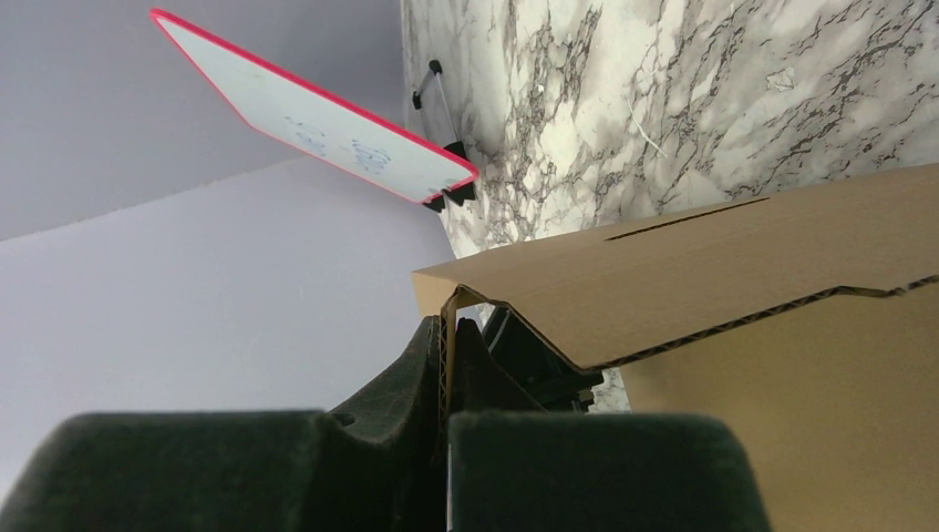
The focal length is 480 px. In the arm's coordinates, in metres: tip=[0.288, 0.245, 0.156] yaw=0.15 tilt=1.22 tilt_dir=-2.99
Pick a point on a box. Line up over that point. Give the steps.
Box: at (754, 302)
Spot straight below the gripper: (807, 217)
Gap right in the picture ≈ 0.048 m, ignoring height (the point only appears left of the landing spot because of the viewpoint)
Gap up in the picture ≈ 0.055 m, ignoring height (the point only appears below the landing spot because of the viewpoint)
Picture right, in the arm's axes = (cos(yaw), sin(yaw)) = (cos(0.15), sin(0.15)) = (0.989, 0.149)
Picture up, in the arm's axes = (-sin(yaw), cos(yaw)) = (-0.149, 0.989)
Move = gap right · picture right + gap up · picture up = 0.048 · (0.989, 0.149) + 0.055 · (-0.149, 0.989) = (0.039, 0.062) m
Goal = tip + move = (0.288, 0.245) + (0.039, 0.062) = (0.327, 0.307) m
Distance to move = √(0.039² + 0.062²) = 0.073 m
Already lined up (within 0.02 m)? 0.073 ≥ 0.02, so no
